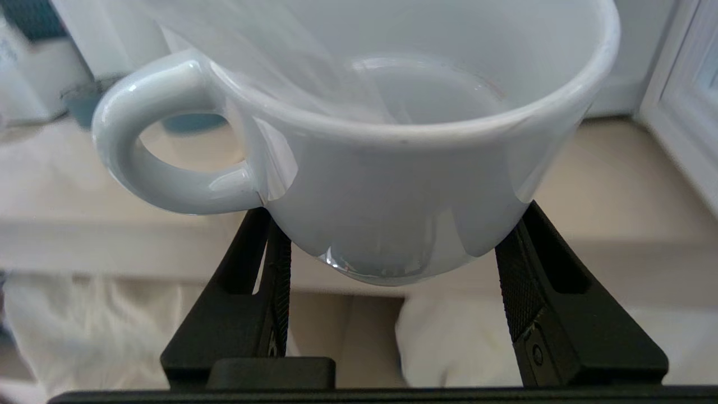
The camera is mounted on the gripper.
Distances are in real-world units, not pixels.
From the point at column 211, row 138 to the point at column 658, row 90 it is 0.523 meters.
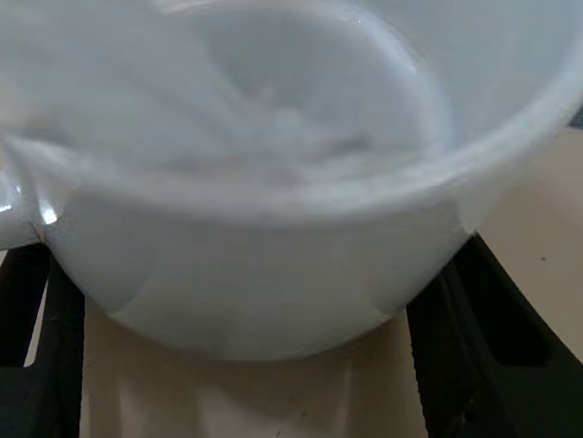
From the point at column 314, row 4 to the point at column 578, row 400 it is 0.105 meters.
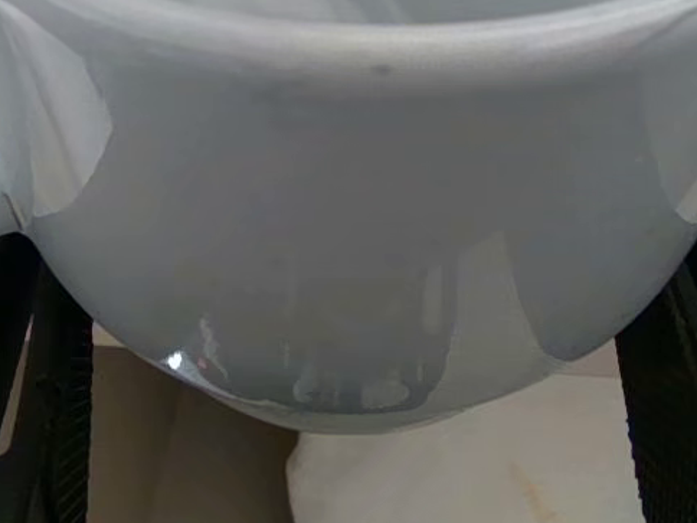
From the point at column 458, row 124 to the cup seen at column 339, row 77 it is 0.009 meters.
